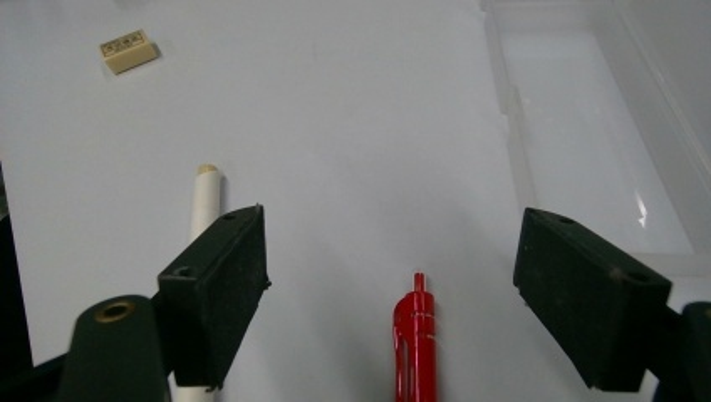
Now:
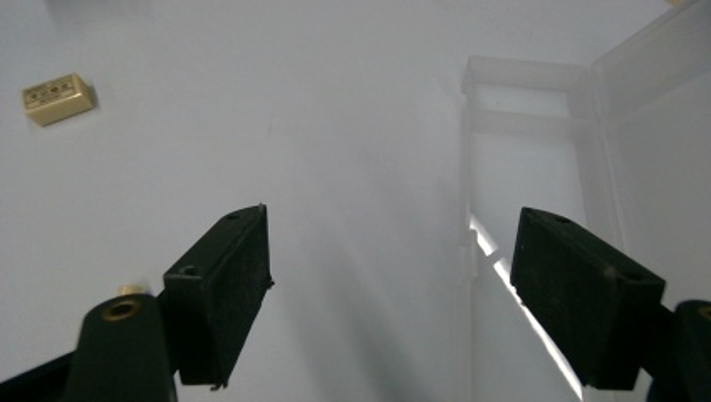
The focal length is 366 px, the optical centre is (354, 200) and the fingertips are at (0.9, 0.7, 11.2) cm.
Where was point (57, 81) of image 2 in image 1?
[128, 35]
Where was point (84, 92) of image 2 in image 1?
[150, 43]
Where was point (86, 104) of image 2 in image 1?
[151, 54]
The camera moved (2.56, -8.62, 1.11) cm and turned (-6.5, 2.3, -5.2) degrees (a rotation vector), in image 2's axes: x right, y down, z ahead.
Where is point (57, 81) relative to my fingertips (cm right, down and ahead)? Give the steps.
Match in image 1: (128, 35)
Lens distortion: small
Without the rotation = (128, 35) rotated by (6.5, -2.3, 5.2) degrees = (111, -46)
Parallax in y = -46 − 81 = -127 px
Pixels from centre = -46 − 200 = -246 px
Depth = (focal length × move down − pixels from centre × move ahead) / parallax = (366 × (-8.62) − (-246) × 1.11) / (-127) = (-3154.92 − (-273.06)) / (-127) = -2881.86 / (-127) = 22.7 cm
Right of the camera ≈ -18.6 cm
Down from the camera ≈ -7.5 cm
Offset = (right, down, depth) − fingertips = (-18.6, -7.5, 22.7) − (0.9, 0.7, 11.2) = (-19.5, -8.2, 11.5) cm
Would the fingertips close on that exact spot? no
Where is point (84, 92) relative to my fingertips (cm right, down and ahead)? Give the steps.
Match in image 1: (150, 43)
Lens distortion: small
Without the rotation = (150, 43) rotated by (6.5, -2.3, 5.2) degrees = (135, -34)
Parallax in y = -34 − 92 = -126 px
Pixels from centre = -34 − 200 = -234 px
Depth = (focal length × move down − pixels from centre × move ahead) / parallax = (366 × (-8.62) − (-234) × 1.11) / (-126) = (-3154.92 − (-259.74)) / (-126) = -2895.18 / (-126) = 23.0 cm
Right of the camera ≈ -17.2 cm
Down from the camera ≈ -6.8 cm
Offset = (right, down, depth) − fingertips = (-17.2, -6.8, 23.0) − (0.9, 0.7, 11.2) = (-18.1, -7.5, 11.8) cm
Would the fingertips close on that exact spot? no
